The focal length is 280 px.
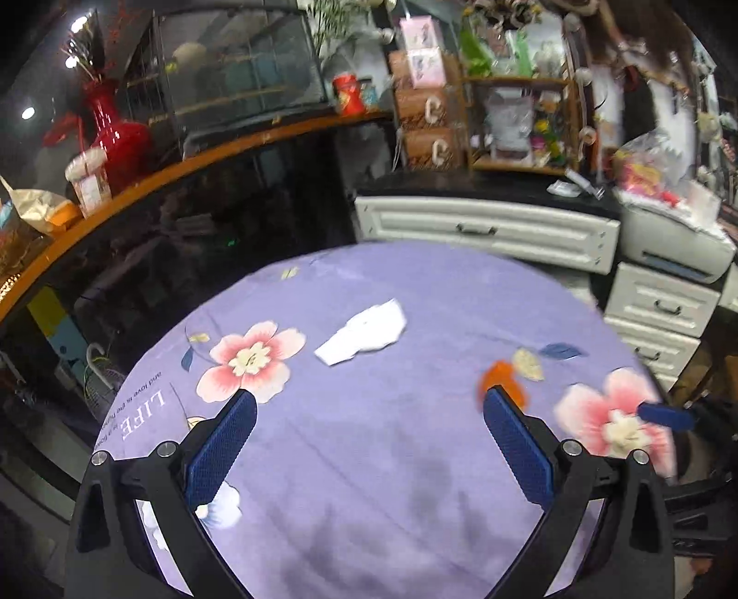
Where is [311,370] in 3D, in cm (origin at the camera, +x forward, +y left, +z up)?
(32.0, 6.7, -7.1)

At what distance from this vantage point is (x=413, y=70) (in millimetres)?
698

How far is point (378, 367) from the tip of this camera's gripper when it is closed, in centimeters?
17.9

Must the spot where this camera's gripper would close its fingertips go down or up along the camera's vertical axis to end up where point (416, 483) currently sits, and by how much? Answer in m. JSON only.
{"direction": "down", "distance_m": 0.106}

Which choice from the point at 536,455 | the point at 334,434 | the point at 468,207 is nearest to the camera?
the point at 536,455

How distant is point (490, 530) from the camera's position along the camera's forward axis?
14.9 centimetres

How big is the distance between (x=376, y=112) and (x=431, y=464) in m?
1.09

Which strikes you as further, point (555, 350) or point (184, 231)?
point (184, 231)

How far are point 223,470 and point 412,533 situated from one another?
0.539ft

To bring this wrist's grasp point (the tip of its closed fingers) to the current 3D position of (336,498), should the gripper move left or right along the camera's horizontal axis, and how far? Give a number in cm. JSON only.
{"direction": "left", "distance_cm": 2.7}

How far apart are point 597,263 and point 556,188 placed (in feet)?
0.74

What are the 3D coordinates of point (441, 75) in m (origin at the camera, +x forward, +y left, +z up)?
(0.672, -0.237, 0.769)

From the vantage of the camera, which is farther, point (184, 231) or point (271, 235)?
point (184, 231)

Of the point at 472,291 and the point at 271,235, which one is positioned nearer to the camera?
the point at 472,291

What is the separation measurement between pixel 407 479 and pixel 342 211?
136.6 centimetres

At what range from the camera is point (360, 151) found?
46.97 inches

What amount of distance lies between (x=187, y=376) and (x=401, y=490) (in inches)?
13.32

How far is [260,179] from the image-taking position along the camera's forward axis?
1477mm

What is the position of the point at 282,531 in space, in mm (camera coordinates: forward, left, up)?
(174, 72, -185)

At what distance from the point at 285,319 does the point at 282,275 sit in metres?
0.14

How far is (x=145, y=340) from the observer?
3.056 feet

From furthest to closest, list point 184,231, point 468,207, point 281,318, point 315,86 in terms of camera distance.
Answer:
point 184,231 > point 315,86 > point 468,207 > point 281,318

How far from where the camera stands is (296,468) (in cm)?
22.4

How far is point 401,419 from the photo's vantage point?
0.818ft

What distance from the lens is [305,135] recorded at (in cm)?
69.9

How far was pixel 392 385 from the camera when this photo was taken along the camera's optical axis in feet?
0.93

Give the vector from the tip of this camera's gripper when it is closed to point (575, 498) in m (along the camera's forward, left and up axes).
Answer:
(-0.087, -0.050, -0.011)
